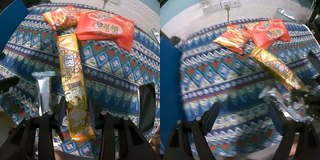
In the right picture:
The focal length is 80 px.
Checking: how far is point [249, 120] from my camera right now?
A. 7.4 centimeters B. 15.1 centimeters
B.
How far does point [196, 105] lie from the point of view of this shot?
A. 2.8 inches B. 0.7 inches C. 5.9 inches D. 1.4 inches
C.
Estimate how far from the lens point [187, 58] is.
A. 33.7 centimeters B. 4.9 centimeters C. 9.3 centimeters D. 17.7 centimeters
D.
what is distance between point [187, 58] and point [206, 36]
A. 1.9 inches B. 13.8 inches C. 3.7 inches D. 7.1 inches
C.
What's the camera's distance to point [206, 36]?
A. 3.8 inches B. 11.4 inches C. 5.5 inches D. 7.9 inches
D.
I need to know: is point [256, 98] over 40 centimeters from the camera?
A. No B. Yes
A.
